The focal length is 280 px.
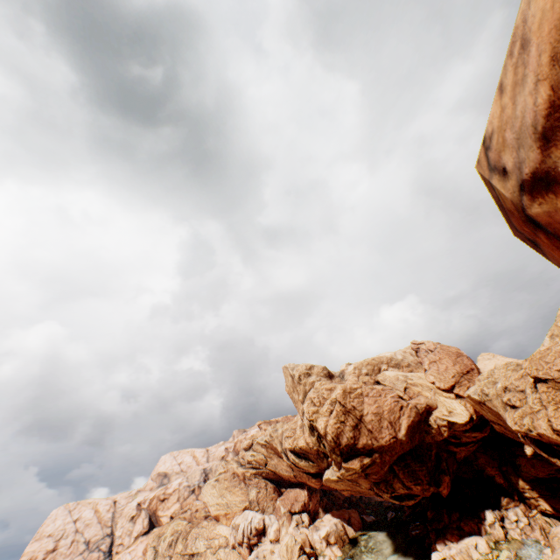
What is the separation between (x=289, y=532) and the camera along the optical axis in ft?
230

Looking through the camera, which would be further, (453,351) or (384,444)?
(453,351)

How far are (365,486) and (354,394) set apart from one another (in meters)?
24.0

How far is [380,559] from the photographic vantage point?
6194 centimetres

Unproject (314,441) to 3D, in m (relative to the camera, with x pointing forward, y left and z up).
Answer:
(59.22, -7.31, -34.14)

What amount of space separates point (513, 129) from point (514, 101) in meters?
0.22

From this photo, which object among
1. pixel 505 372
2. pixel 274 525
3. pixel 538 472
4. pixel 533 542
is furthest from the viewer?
pixel 274 525

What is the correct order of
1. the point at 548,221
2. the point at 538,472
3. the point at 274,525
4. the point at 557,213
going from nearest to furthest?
the point at 557,213 < the point at 548,221 < the point at 538,472 < the point at 274,525

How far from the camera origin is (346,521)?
246 feet

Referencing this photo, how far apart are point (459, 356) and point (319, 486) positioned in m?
53.0

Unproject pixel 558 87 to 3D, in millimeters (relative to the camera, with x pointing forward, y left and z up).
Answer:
(1914, -1905, 1319)

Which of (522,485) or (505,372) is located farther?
(522,485)

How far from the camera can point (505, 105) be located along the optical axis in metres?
2.65

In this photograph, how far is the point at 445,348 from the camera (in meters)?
68.1

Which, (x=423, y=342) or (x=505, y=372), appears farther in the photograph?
(x=423, y=342)

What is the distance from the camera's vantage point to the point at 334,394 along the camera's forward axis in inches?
2389

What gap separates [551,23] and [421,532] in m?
87.7

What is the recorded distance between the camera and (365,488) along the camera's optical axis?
64312 millimetres

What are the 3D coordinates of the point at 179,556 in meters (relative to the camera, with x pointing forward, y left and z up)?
(76.06, 27.22, -75.23)

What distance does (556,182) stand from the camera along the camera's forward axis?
2.12 metres

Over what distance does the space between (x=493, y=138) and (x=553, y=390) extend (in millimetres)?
46146

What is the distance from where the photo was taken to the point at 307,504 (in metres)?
78.4

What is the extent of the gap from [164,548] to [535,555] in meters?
86.7
